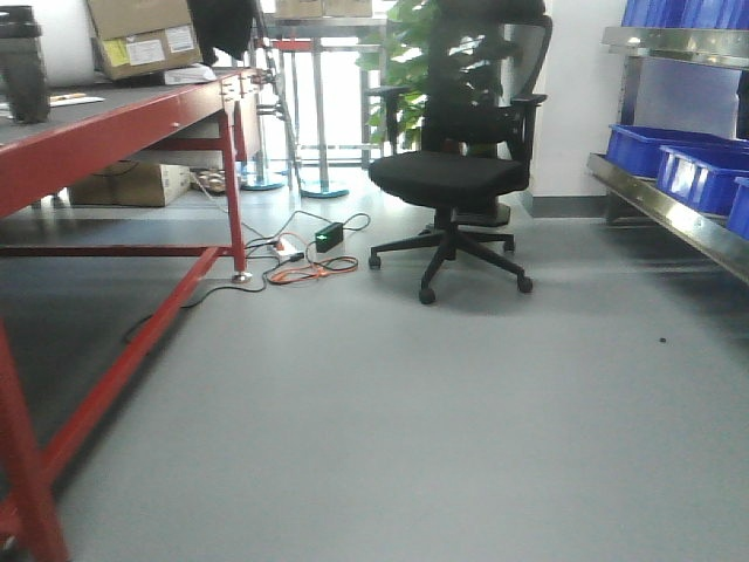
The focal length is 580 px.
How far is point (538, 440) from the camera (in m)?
1.438
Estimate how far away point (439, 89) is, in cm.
236.8
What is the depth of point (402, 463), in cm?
137.7
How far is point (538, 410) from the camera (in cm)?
156.0
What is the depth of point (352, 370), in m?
1.776
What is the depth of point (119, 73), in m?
1.750
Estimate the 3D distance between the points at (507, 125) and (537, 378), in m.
1.050
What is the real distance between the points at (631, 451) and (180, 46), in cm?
172.6
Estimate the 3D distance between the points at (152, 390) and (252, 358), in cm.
30.8
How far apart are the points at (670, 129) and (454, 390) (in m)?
1.873
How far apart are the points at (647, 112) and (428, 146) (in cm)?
113.4
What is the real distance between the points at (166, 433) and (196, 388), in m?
0.214
